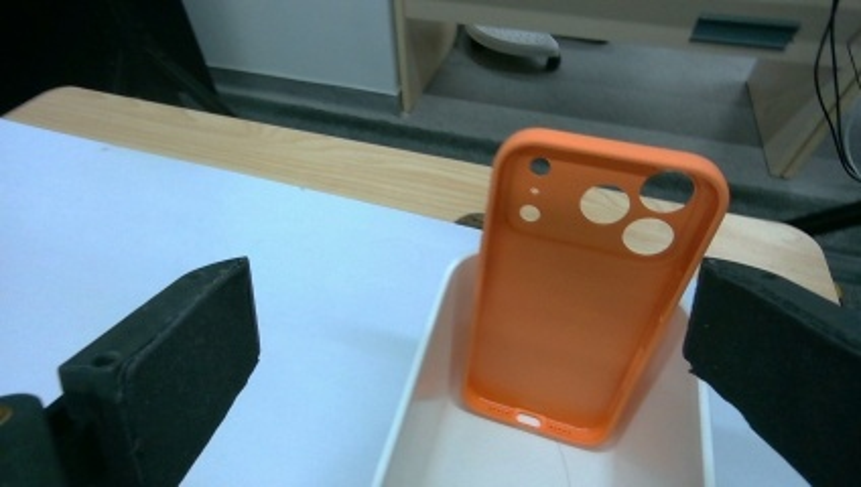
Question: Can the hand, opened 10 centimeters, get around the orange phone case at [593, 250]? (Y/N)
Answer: Y.

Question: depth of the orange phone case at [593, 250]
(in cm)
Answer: 16.7 centimeters.

